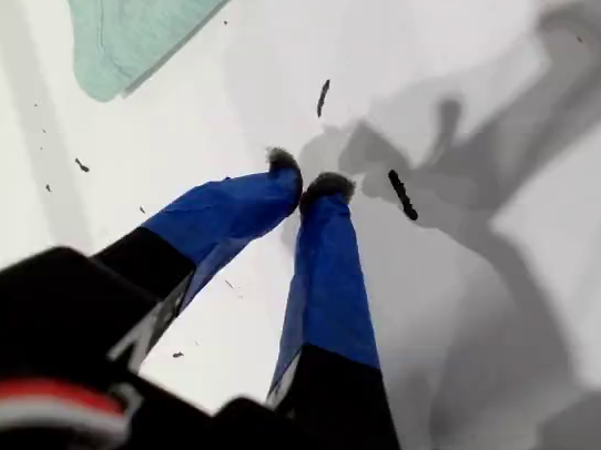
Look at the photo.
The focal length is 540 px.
camera range to pixel [421, 390] (cm) = 18
camera-to-shirt seen at [143, 18] distance (cm) = 21
dist pixel [460, 255] to the shirt seen at [143, 18] (cm) = 15
more remote of pixel [472, 300] and pixel [116, 184] = pixel [116, 184]
